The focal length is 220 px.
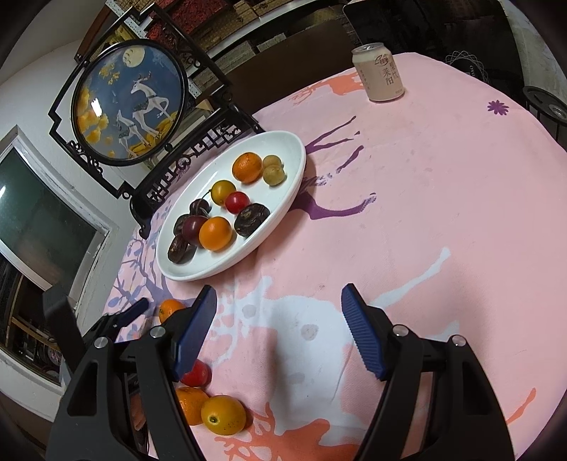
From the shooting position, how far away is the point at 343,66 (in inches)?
31.18

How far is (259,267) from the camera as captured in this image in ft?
0.694

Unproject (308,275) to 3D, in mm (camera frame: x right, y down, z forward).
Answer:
(23, 37, 179)

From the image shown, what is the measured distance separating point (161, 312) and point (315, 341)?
181 mm

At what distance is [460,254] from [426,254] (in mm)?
28

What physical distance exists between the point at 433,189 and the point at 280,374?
7.66 inches

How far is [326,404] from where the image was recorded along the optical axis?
108 mm

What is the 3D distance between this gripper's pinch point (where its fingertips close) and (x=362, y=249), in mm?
76

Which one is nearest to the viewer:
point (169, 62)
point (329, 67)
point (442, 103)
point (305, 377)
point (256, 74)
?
point (305, 377)

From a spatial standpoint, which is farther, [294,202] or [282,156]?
[282,156]

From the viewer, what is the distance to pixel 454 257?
116mm

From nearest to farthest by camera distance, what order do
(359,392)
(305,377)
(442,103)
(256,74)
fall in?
(359,392)
(305,377)
(442,103)
(256,74)

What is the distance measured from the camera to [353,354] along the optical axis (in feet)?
0.400

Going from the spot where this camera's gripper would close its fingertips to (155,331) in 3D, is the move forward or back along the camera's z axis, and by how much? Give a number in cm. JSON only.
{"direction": "back", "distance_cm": 5.7}

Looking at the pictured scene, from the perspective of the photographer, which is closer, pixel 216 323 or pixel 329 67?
pixel 216 323

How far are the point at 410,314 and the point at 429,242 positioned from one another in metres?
0.056

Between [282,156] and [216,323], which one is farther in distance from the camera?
[282,156]

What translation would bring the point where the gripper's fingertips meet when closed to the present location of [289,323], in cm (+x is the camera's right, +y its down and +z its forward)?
(0.6, 3.6, 3.2)

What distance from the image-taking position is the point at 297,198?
0.795ft

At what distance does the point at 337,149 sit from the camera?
0.831ft

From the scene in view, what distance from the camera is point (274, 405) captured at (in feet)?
0.407

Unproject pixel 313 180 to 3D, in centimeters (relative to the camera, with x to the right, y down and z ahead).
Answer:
(3.8, -5.9, 24.4)

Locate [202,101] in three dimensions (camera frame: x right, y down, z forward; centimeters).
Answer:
(-43.9, -72.6, 100.2)

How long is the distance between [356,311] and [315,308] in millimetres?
66

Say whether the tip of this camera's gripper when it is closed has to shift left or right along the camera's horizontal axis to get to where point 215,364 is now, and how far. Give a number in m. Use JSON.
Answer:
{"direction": "left", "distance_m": 0.062}

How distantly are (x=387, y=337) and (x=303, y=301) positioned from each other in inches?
3.88

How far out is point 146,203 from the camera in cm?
50.4
